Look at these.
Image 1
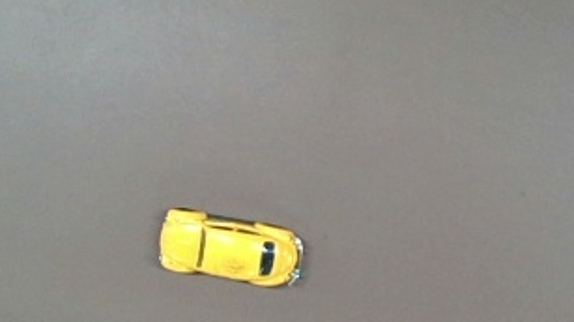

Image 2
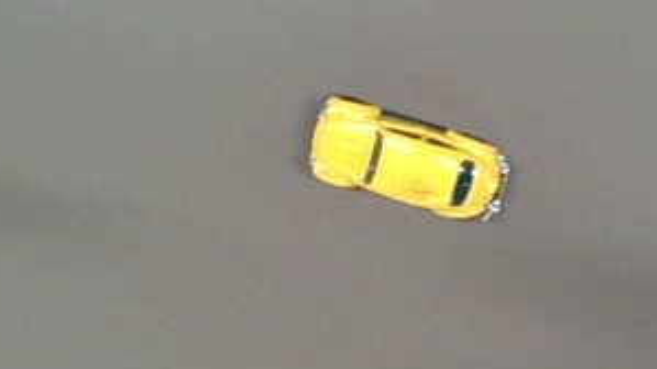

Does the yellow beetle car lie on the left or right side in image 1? left
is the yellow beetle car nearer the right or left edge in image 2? right
